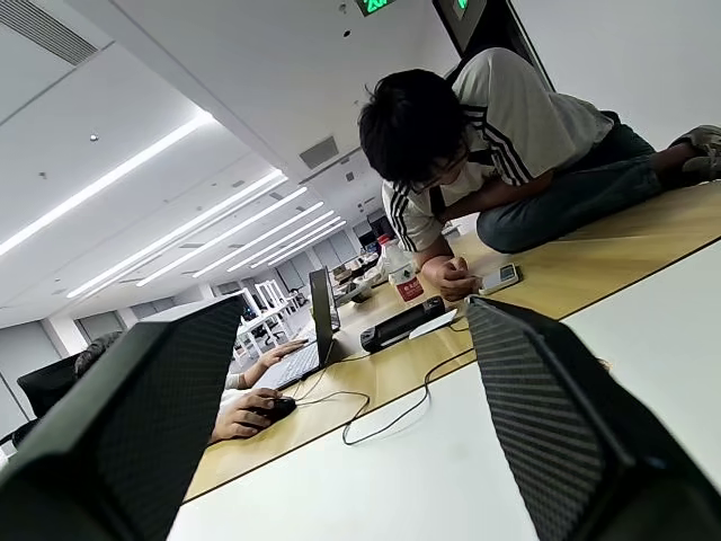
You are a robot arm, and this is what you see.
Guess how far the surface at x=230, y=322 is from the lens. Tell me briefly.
Looks like 9.0 centimeters.

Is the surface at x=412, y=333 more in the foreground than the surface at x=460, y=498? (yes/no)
No.

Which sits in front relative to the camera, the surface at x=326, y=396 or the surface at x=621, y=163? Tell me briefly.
The surface at x=326, y=396 is closer to the camera.

